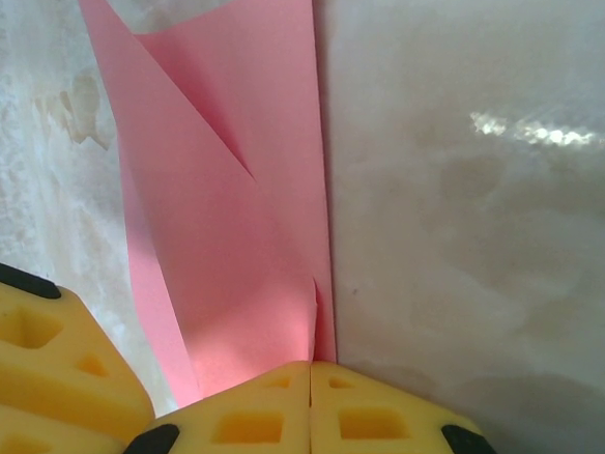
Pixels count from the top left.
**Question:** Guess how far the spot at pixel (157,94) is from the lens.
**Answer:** About 11.2 cm from the camera.

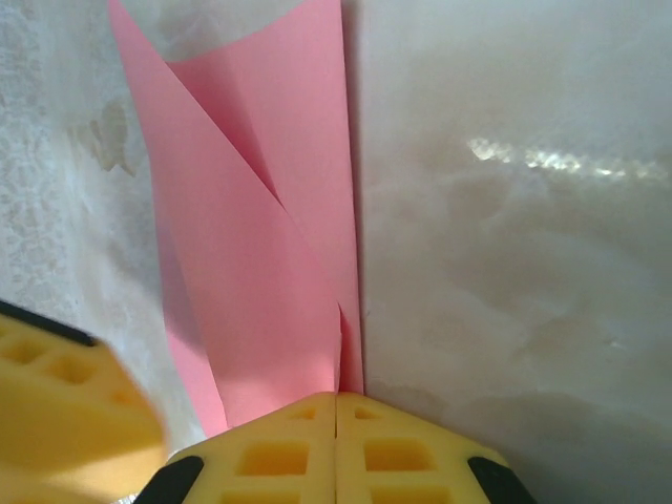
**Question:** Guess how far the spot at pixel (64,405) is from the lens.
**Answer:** About 8.3 cm from the camera.

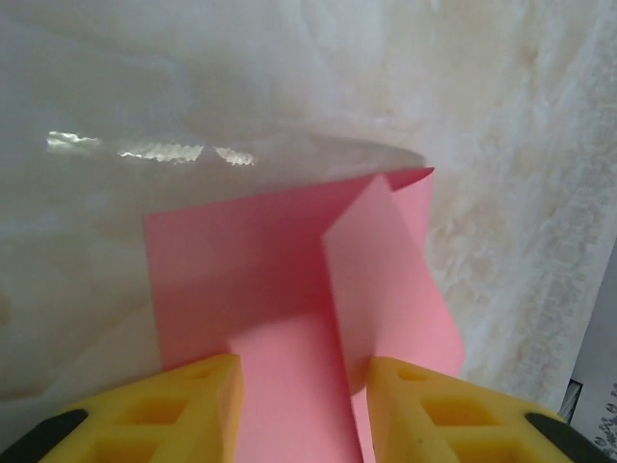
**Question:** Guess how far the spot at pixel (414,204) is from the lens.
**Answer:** About 12.3 cm from the camera.

